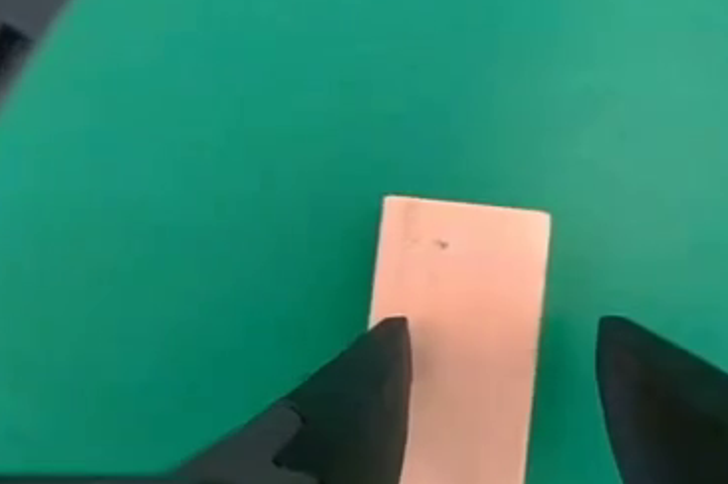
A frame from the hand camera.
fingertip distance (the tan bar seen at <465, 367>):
9 millimeters.
